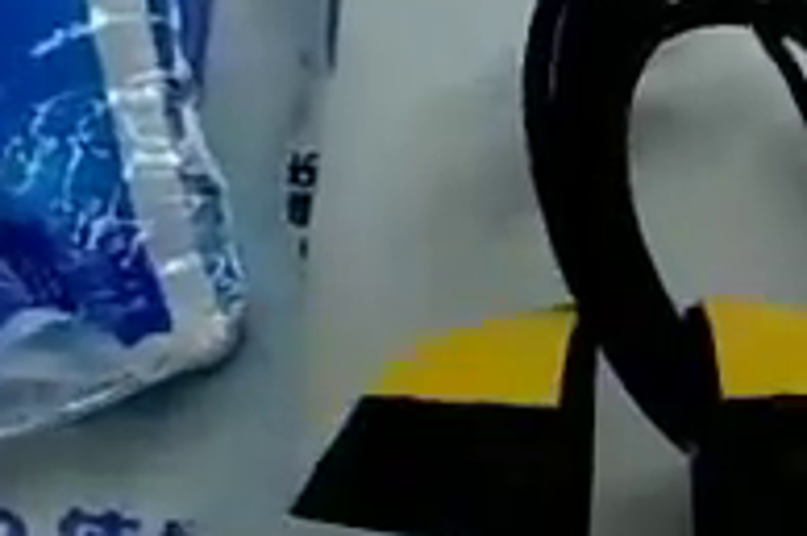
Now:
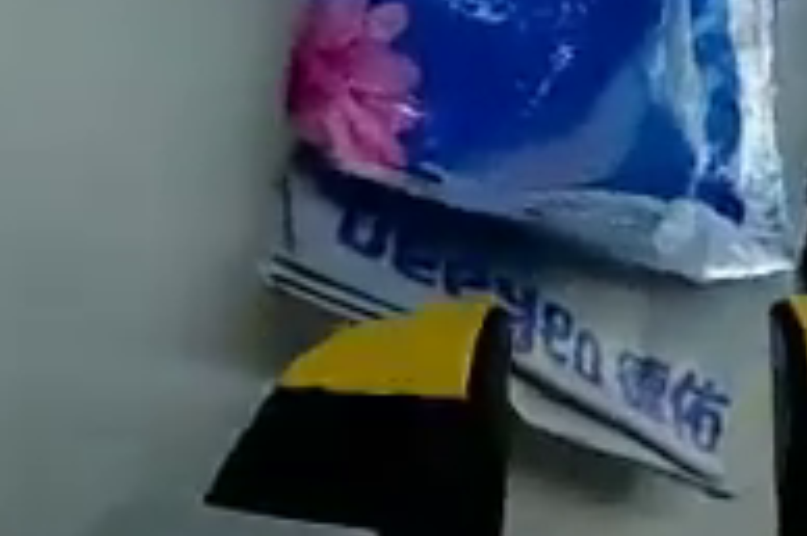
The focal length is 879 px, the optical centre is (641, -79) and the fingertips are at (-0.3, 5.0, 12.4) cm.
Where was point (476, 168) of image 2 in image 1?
out of view
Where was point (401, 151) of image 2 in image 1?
out of view
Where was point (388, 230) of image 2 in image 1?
out of view
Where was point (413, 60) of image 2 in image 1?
out of view
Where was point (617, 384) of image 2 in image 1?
out of view
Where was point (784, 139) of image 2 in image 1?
[228, 143]
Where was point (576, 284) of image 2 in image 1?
out of view
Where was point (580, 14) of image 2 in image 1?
out of view
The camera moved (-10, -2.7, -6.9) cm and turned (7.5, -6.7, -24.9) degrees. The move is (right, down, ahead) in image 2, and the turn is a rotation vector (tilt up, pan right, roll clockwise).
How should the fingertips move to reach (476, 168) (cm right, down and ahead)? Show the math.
In image 1: out of view, so can't triangulate
Estimated depth ≈ 14.0 cm
Right of the camera ≈ -2.7 cm
Down from the camera ≈ 4.1 cm
From the fingertips = (right, down, depth) − fingertips = (-2.7, 4.1, 14.0) − (-0.3, 5.0, 12.4) = (-2.4, -0.9, 1.6) cm
If I closed now, would that point be between the fingertips? no
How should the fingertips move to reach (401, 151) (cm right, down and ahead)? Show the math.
In image 1: out of view, so can't triangulate
Estimated depth ≈ 13.5 cm
Right of the camera ≈ -3.9 cm
Down from the camera ≈ 3.7 cm
From the fingertips = (right, down, depth) − fingertips = (-3.9, 3.7, 13.5) − (-0.3, 5.0, 12.4) = (-3.6, -1.3, 1.1) cm
If I closed now, would that point be between the fingertips? maybe
